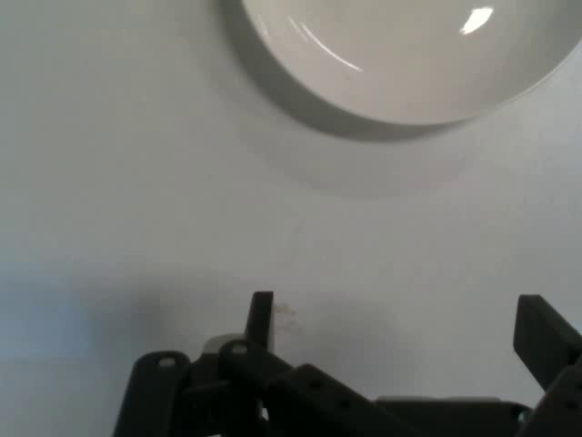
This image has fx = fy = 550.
Q1. In this picture, how far from the camera is the white plate near [409, 64] in cm? Reply in plain English.
A1. Its depth is about 28.0 cm.

Q2. In three-dimensional space, how far apart are the point at [221, 265] and the white plate near [409, 64] in cm? Reply in plain English.
A2. I get 14.4 cm.

Q3. Work out how far the point at [234, 244] is from the camera's viewpoint. Answer in cm. Reply in plain English.
A3. About 29.7 cm.

Q4. Give me the range from the camera to the point at [541, 201]. Answer in cm. Reply in plain English.
A4. It's 29.1 cm away.

Q5. At what distance from the camera does the point at [552, 70] appear in cm? Reply in plain English.
A5. Looks like 26.5 cm.

